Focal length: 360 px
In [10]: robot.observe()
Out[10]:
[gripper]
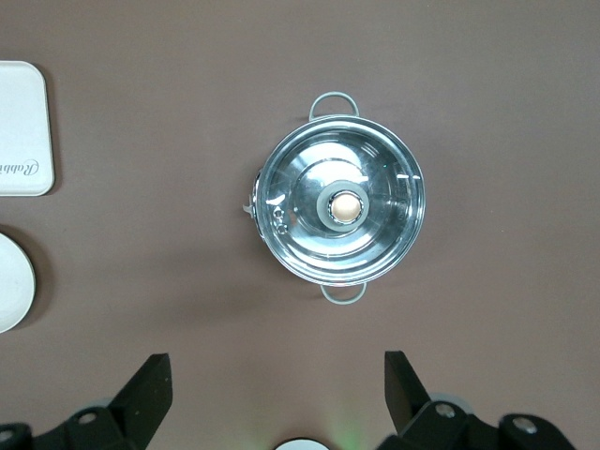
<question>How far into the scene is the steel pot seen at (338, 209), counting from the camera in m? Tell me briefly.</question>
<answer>0.467 m.</answer>
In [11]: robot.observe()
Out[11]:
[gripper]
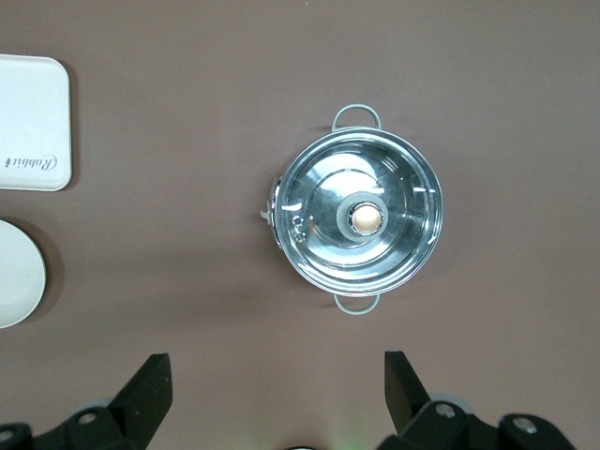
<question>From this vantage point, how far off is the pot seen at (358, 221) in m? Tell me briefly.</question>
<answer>Roughly 0.472 m.</answer>
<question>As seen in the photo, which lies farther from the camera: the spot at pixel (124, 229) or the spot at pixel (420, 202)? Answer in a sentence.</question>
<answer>The spot at pixel (124, 229) is more distant.</answer>
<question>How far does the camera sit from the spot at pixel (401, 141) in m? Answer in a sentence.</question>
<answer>The depth is 0.514 m.</answer>
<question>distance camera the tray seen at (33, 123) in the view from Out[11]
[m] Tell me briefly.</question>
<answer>Depth: 0.611 m.</answer>
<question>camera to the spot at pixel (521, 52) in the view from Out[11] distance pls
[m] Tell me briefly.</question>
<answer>Close to 0.623 m.</answer>
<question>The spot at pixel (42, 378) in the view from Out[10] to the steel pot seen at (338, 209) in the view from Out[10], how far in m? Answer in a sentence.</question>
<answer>That's roughly 0.650 m.</answer>
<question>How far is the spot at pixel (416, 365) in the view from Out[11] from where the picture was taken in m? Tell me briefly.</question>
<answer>Maybe 0.689 m.</answer>
